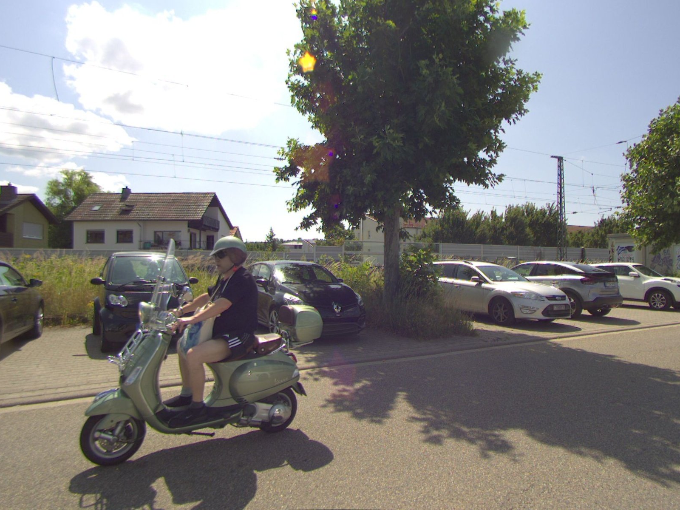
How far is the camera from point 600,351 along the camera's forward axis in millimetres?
7106

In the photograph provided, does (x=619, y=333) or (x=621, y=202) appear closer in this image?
(x=619, y=333)

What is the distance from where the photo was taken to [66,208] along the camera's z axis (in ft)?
163

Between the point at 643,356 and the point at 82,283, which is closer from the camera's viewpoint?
the point at 643,356

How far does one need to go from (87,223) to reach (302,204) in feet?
136

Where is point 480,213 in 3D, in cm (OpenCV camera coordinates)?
(1681, -473, 4977)

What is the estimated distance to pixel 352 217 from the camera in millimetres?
10398

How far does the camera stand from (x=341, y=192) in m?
9.51

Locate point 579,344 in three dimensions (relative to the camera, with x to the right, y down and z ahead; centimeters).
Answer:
(434, 156, 755)

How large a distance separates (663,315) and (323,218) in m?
9.79

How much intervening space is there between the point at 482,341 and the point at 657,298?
10.5 meters

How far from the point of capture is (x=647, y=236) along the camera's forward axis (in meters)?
19.1

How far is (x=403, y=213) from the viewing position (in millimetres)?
10266

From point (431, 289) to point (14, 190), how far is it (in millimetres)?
38305

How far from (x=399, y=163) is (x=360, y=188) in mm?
1362

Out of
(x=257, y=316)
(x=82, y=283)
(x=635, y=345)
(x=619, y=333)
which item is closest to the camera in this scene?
(x=257, y=316)

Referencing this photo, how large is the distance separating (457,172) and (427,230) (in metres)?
39.1

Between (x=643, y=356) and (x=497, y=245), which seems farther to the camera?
(x=497, y=245)

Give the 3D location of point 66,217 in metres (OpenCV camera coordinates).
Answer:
(-28.18, -3.67, 43.22)

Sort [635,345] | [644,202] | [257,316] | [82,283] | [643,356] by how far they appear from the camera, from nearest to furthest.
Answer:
[257,316] → [643,356] → [635,345] → [82,283] → [644,202]

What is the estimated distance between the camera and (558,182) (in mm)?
43991

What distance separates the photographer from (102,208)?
146 ft

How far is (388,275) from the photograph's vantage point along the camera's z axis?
9579mm
